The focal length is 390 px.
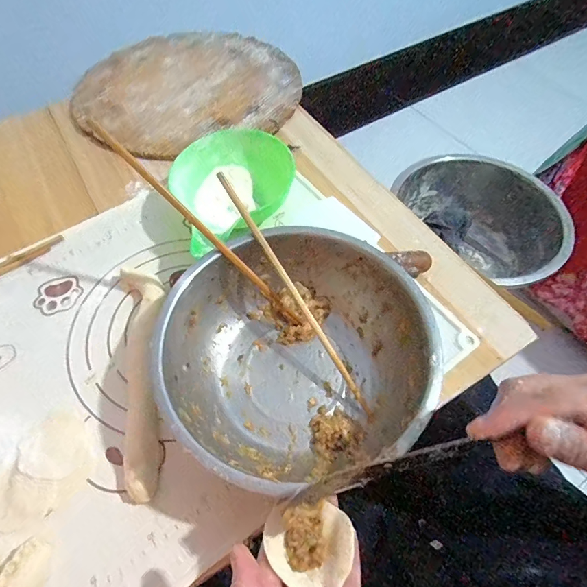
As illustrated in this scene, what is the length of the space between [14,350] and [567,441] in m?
0.47

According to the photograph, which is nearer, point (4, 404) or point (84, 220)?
point (4, 404)

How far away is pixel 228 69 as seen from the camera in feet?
2.17

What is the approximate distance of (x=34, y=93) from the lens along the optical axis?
903 millimetres

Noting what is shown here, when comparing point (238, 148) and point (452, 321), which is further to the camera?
point (238, 148)

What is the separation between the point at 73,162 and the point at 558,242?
78.2 cm

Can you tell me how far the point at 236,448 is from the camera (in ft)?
1.07

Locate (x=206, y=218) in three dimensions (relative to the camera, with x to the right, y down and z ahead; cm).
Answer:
(-10.8, -9.3, 47.9)

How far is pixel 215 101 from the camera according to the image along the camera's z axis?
0.61m

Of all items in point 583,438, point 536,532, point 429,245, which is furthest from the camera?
point 429,245

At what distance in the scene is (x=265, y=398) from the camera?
368 millimetres

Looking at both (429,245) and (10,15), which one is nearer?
(429,245)

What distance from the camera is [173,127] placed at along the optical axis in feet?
1.88

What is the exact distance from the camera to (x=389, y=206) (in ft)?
1.65

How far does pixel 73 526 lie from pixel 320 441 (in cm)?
21.1

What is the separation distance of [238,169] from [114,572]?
1.424ft

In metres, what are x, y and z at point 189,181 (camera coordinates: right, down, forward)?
(-0.129, -0.139, 0.478)

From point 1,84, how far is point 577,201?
4.210 feet

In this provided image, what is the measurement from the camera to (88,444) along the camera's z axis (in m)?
0.34

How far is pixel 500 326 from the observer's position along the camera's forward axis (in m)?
0.41

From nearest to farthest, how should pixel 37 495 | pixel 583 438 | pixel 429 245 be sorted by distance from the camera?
pixel 583 438 < pixel 37 495 < pixel 429 245

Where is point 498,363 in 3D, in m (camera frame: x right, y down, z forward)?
(0.209, 0.071, 0.395)

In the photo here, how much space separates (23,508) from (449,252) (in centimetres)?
48.4
